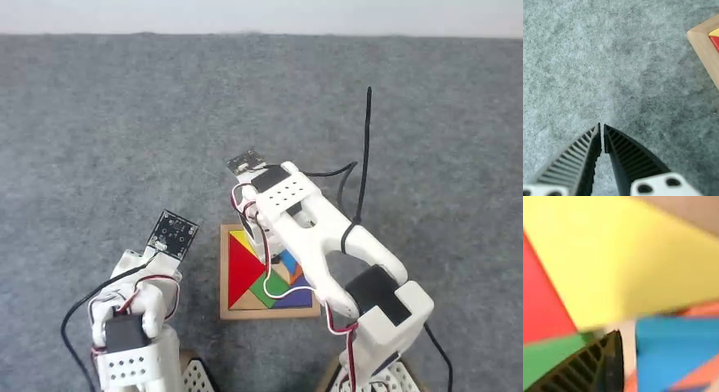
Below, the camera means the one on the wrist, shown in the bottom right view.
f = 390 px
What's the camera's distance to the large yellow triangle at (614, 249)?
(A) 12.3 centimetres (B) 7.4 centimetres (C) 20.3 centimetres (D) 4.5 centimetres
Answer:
(A) 12.3 centimetres
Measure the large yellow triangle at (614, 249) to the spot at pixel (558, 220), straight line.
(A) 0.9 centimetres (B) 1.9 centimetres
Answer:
(B) 1.9 centimetres
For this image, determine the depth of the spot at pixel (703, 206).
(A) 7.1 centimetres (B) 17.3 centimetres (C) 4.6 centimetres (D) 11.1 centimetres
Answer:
(D) 11.1 centimetres
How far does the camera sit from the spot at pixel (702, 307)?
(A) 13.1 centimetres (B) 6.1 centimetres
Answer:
(A) 13.1 centimetres
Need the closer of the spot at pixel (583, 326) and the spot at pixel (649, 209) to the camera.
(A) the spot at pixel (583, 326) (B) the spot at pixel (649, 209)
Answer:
(B) the spot at pixel (649, 209)
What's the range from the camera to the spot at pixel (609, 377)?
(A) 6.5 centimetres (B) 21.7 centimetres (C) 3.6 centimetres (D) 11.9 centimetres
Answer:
(D) 11.9 centimetres
